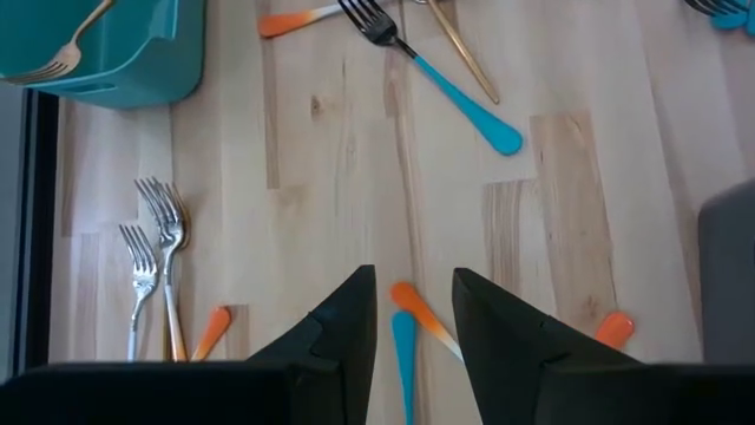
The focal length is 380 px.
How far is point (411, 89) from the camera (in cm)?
31.5
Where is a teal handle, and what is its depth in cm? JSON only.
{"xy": [501, 136], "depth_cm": 29.3}
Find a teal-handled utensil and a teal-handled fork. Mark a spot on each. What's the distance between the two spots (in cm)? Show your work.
Teal-handled utensil: at (405, 324), depth ≈ 29.2 cm
Teal-handled fork: at (375, 25), depth ≈ 32.6 cm
Difference across the image ≈ 24.7 cm
Depth difference = 32.6 − 29.2 = 3.4 cm
Straight-line distance = √(difference across the image² + depth difference²) = √(24.7² + 3.4²) = 24.9 cm
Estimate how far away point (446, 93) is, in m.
0.307
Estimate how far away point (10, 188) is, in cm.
36.7
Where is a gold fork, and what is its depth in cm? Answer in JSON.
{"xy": [66, 59], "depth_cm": 32.2}
